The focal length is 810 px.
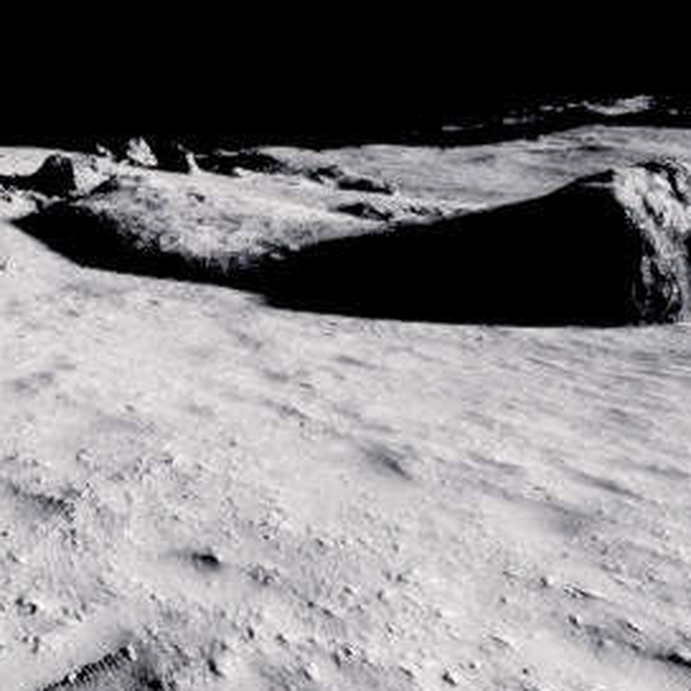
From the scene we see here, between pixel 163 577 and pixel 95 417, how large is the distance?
11.6 ft

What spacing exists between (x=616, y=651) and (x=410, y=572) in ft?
4.06

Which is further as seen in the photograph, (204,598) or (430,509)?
(430,509)

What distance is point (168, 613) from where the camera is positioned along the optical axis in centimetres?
425

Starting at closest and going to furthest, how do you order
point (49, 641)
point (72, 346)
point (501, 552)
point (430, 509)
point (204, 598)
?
point (49, 641)
point (204, 598)
point (501, 552)
point (430, 509)
point (72, 346)

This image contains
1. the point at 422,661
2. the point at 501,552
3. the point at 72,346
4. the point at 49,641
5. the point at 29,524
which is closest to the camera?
the point at 49,641

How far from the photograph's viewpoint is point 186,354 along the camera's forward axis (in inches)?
481

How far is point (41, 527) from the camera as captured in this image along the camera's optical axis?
5.13m

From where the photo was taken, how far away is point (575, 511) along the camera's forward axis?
664 centimetres

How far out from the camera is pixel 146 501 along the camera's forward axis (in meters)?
5.78

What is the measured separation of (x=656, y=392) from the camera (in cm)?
1386

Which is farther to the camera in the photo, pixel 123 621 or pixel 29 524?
pixel 29 524

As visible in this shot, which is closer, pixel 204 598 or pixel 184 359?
pixel 204 598

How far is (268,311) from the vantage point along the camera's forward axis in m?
20.1

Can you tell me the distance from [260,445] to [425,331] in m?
13.6

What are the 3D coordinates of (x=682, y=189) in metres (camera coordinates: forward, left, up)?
(28.88, -11.12, 5.20)

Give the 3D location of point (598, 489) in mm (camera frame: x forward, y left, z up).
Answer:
(7393, -2168, -1274)

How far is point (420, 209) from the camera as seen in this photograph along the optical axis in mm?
44606

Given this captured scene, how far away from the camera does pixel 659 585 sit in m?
5.36

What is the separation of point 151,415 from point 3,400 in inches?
60.1

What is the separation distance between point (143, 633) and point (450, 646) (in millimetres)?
1593

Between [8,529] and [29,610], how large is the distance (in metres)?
1.09

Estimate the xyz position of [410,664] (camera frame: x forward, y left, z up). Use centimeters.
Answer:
(407, -30, -159)
